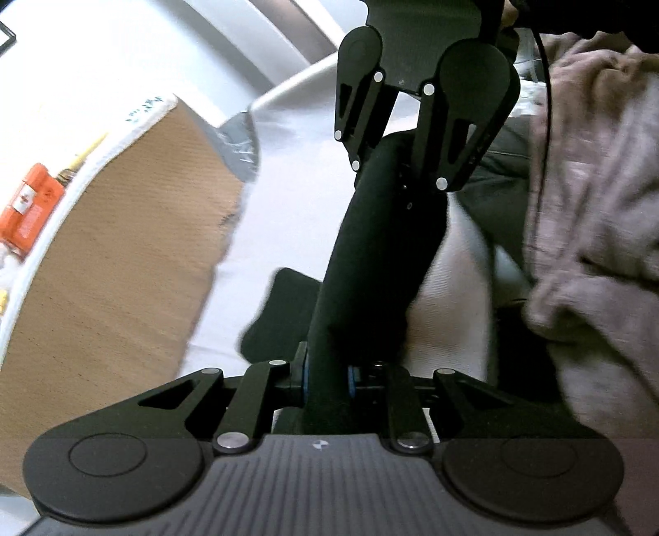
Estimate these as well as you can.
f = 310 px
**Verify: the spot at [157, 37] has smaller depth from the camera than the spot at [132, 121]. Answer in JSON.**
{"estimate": false}

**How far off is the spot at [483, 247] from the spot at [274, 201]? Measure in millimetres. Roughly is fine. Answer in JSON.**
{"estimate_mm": 487}

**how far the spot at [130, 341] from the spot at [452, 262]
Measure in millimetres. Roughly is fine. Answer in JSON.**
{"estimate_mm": 611}

